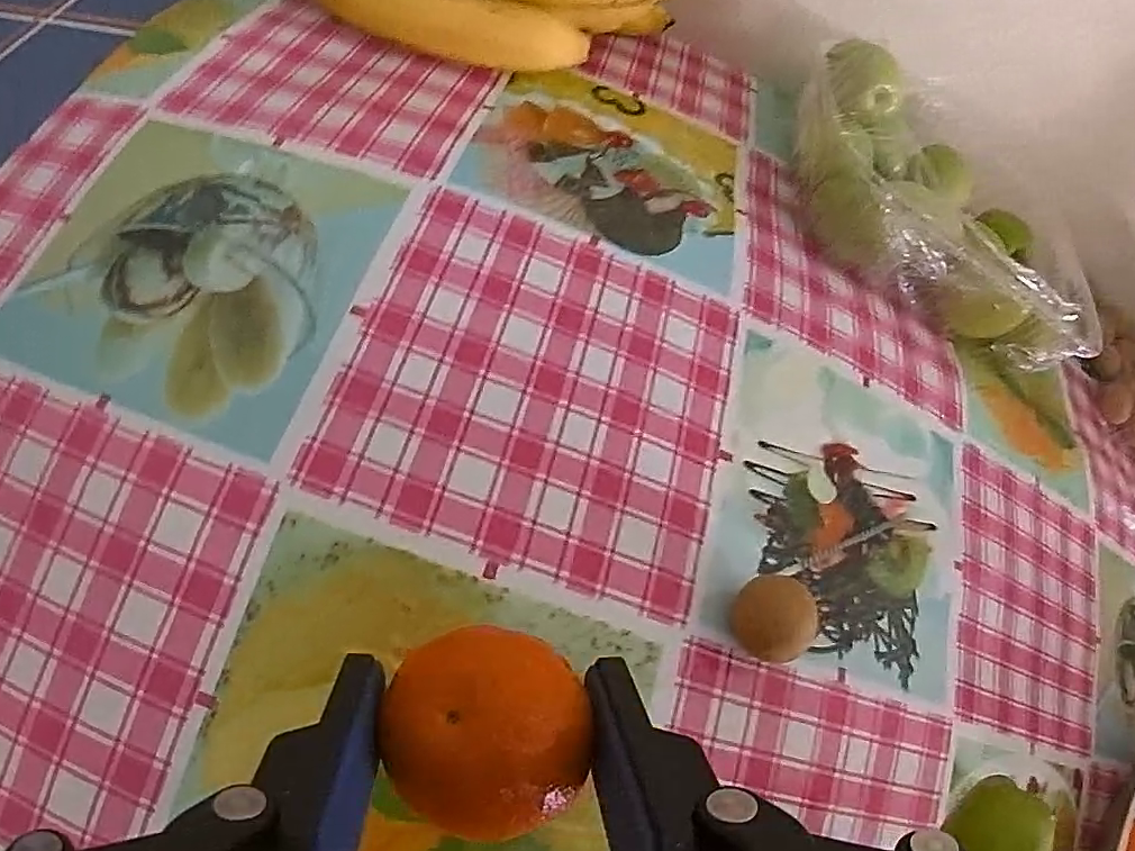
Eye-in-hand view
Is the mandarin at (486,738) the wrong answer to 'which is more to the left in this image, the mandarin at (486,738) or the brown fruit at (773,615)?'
no

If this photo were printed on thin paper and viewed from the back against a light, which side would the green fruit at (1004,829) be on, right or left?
left

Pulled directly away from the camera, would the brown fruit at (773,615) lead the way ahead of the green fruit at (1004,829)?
yes

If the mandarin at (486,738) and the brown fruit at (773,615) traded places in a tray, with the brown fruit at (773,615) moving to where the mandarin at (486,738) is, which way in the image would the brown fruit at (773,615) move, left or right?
left

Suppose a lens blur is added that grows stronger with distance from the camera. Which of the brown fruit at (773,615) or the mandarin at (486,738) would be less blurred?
the mandarin

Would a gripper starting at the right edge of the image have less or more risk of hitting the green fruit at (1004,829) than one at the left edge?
more

